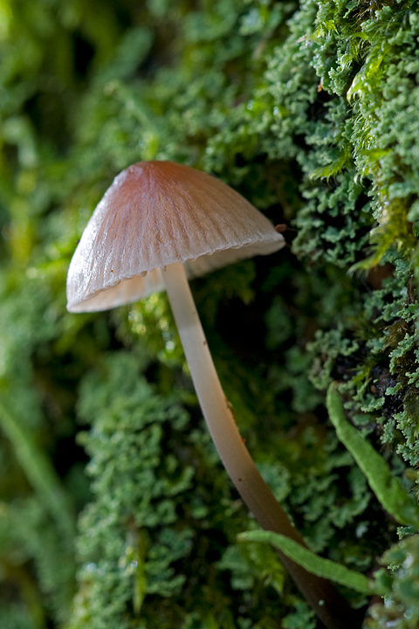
Guess the length of the mushroom at 165,255. Answer in metres. Round it. Answer: About 0.05 m.
Do you know how wide the mushroom at 165,255 is (metres)? Round it. Answer: About 0.02 m.
please estimate depth for the mushroom at 165,255
Answer in metres. Round it. Answer: About 0.06 m.
